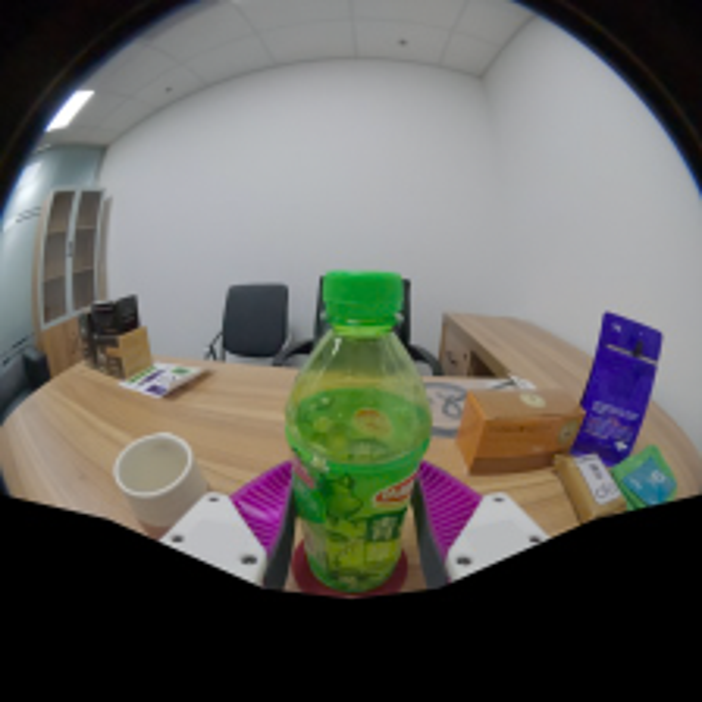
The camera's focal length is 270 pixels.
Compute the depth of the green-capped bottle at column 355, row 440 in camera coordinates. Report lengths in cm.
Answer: about 8.4 cm
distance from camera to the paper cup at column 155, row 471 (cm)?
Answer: about 17.1 cm
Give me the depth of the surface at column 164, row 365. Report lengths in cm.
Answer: about 51.2 cm
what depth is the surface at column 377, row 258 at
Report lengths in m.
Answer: about 1.491 m
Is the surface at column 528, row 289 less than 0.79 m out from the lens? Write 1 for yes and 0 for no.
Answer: 0
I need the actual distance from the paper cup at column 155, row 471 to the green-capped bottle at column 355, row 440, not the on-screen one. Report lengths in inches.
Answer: about 8.2 in
